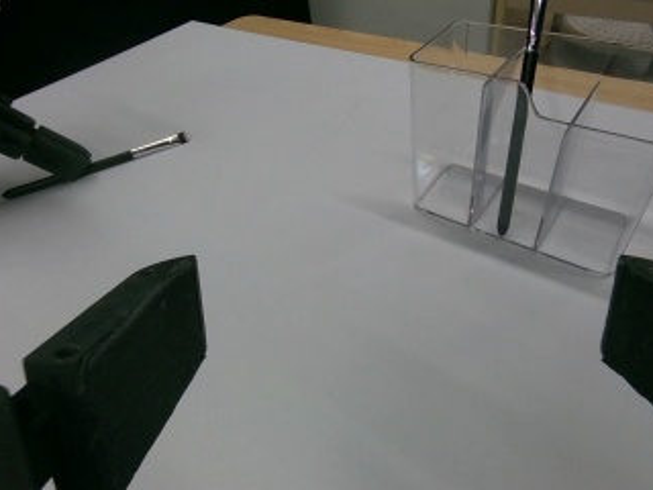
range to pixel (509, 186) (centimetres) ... 23.1
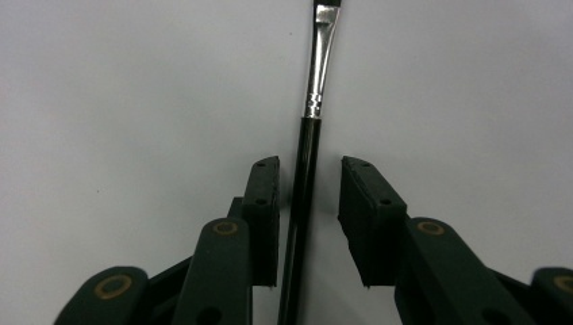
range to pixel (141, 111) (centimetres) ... 11.1
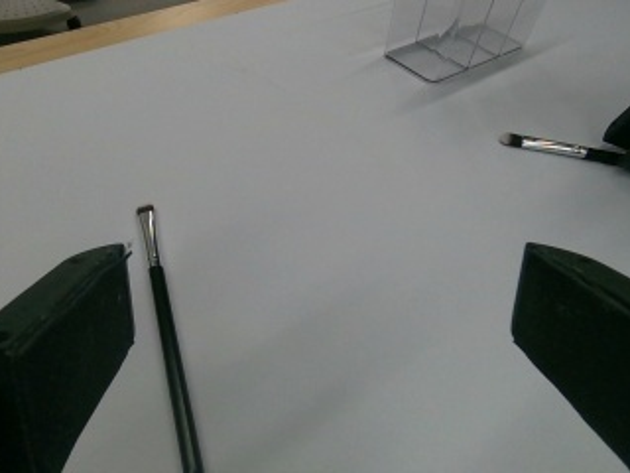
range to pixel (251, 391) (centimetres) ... 17.9
